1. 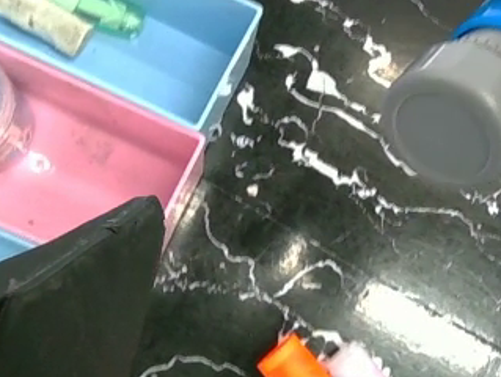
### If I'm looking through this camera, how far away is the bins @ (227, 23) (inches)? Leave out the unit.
13.2

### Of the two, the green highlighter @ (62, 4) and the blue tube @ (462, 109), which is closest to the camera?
blue tube

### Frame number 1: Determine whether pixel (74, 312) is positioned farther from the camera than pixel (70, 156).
no

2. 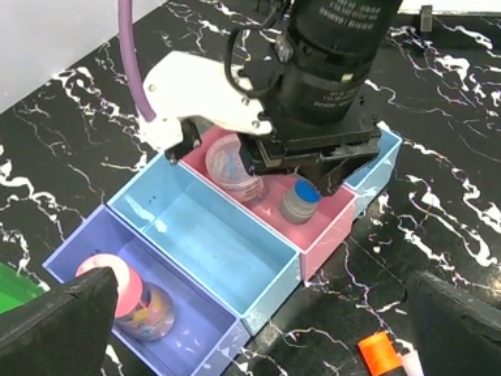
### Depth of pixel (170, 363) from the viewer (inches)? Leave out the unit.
17.9

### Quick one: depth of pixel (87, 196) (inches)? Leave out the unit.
22.1

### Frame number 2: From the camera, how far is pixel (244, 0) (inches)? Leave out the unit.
10.7

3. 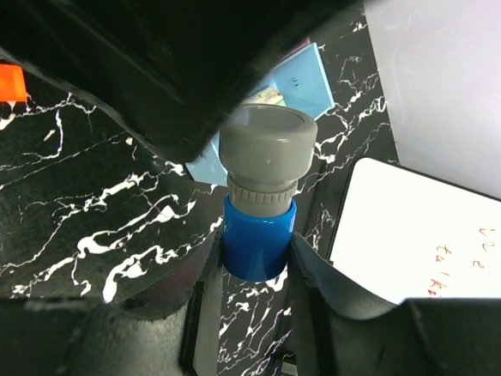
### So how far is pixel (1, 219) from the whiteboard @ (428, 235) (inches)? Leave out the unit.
19.9

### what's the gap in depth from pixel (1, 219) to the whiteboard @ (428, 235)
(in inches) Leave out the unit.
8.7

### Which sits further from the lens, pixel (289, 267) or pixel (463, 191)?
pixel (463, 191)

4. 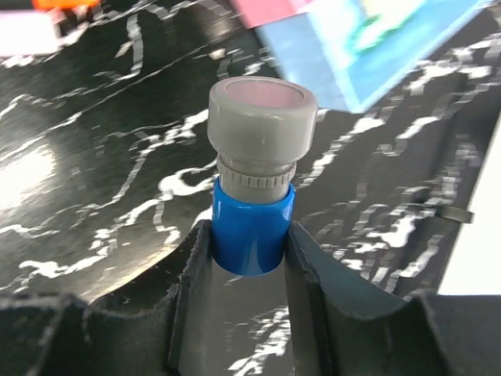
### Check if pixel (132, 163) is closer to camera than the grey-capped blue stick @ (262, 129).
no

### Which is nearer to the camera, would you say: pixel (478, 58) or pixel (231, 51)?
pixel (231, 51)

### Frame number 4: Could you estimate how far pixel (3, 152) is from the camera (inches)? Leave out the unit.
8.9

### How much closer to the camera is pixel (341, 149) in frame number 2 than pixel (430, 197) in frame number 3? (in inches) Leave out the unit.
5.2

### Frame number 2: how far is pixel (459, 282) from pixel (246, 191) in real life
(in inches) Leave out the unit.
8.6

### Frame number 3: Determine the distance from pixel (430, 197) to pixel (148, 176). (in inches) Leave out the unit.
15.8

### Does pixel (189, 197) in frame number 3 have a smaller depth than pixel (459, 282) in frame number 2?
yes

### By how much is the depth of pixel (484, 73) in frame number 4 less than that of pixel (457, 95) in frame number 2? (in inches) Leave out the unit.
6.7

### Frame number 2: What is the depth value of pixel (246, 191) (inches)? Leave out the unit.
19.6

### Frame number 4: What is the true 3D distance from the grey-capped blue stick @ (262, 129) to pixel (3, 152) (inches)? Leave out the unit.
7.9

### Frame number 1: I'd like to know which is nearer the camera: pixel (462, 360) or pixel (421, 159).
pixel (421, 159)

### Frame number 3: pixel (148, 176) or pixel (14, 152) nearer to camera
pixel (14, 152)

